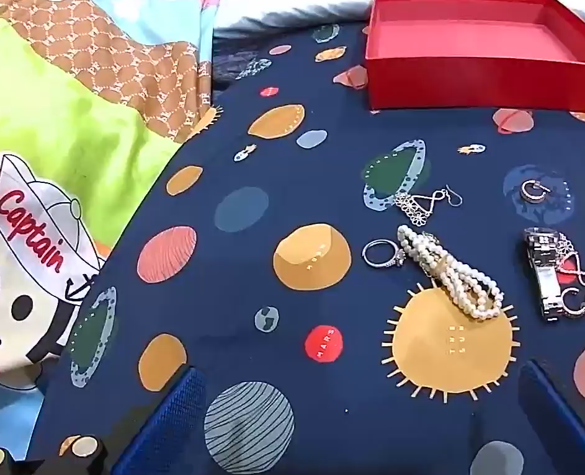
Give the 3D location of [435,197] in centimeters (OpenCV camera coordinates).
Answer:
(9.0, -2.6, 23.1)

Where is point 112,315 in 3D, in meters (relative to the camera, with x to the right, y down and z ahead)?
(-0.125, 0.051, 0.237)

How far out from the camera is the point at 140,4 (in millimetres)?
477

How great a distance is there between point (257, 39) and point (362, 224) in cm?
40.9

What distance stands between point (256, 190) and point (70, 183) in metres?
0.189

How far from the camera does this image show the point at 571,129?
0.238 metres

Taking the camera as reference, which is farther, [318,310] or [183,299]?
[183,299]

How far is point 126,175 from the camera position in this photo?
1.199 ft

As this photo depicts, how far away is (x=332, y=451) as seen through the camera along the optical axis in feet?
0.494

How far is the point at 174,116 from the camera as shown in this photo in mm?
424

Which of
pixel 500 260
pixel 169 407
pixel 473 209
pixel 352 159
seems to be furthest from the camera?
pixel 352 159

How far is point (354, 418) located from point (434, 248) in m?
0.096

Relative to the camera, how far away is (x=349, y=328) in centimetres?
18.8

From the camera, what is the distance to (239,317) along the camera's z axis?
0.690 feet

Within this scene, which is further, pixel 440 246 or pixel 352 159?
pixel 352 159

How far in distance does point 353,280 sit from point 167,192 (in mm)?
182

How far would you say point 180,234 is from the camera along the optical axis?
26.8 centimetres

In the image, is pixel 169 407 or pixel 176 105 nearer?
pixel 169 407

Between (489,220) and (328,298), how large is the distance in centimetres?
10.8

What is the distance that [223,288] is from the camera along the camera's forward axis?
0.742 ft

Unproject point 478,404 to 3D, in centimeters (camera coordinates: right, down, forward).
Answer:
(8.1, 7.6, 14.5)

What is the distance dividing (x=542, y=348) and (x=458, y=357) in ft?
0.145

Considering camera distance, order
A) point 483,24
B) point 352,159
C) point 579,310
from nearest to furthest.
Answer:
1. point 579,310
2. point 352,159
3. point 483,24
